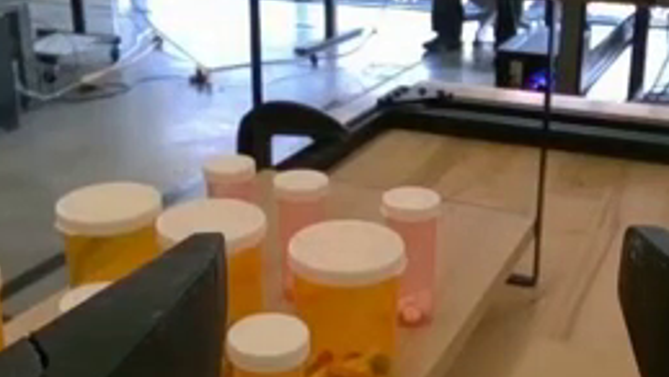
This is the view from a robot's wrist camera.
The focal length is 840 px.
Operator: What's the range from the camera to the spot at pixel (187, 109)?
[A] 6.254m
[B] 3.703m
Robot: [B] 3.703m
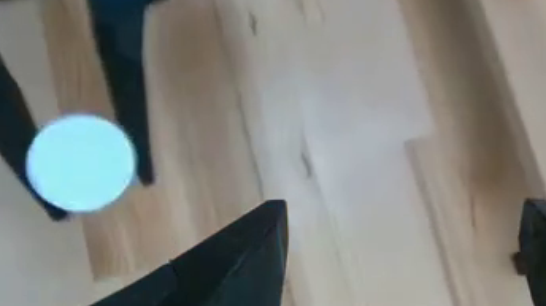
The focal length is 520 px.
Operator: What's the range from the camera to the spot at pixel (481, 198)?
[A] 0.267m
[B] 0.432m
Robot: [A] 0.267m
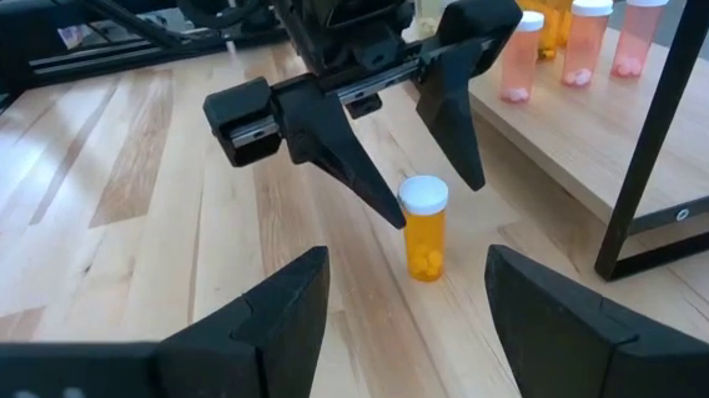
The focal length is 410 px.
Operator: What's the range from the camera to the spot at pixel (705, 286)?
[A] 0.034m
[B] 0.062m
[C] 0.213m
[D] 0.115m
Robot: [C] 0.213m
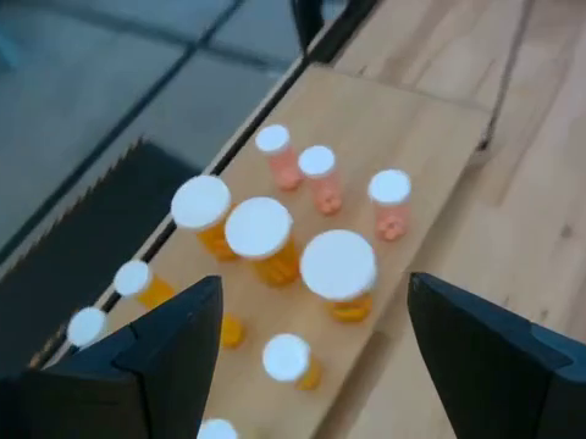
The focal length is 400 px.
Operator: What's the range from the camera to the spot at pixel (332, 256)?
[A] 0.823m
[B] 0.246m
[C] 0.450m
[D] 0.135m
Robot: [B] 0.246m
